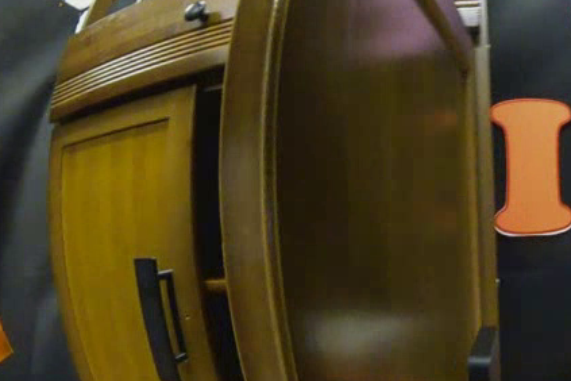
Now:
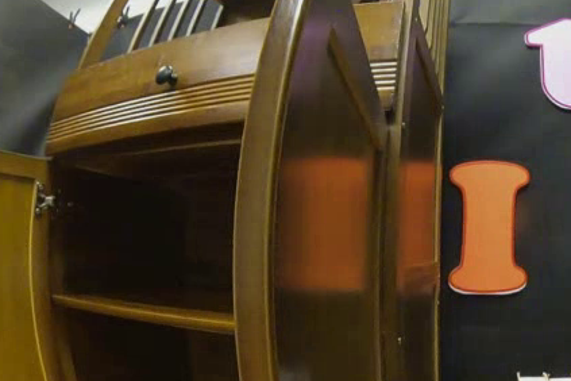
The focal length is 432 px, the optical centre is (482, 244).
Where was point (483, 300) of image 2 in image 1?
[530, 242]
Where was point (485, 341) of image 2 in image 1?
[532, 285]
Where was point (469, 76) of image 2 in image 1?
[501, 15]
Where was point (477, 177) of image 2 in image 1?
[518, 115]
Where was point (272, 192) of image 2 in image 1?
moved
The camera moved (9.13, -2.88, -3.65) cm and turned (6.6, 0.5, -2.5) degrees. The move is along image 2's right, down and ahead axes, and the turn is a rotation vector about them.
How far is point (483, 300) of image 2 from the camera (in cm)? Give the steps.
In image 1: (530, 242)
Lens distortion: too large to triangulate
Estimated depth ≈ 94.2 cm
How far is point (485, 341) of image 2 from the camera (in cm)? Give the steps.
In image 1: (532, 285)
Lens distortion: too large to triangulate
Estimated depth ≈ 93.7 cm
